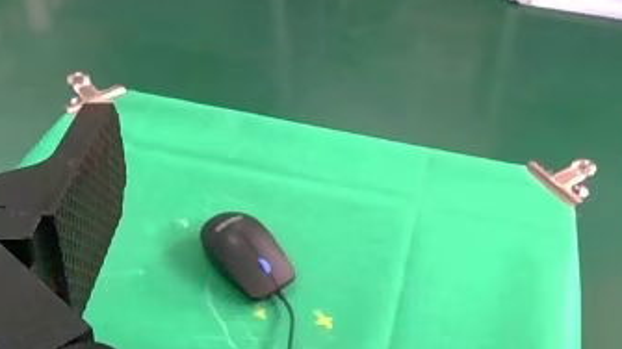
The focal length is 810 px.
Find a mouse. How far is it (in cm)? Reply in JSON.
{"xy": [242, 245], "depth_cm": 75.3}
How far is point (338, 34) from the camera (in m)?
2.32
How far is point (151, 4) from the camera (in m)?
2.43
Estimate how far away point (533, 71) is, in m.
2.19
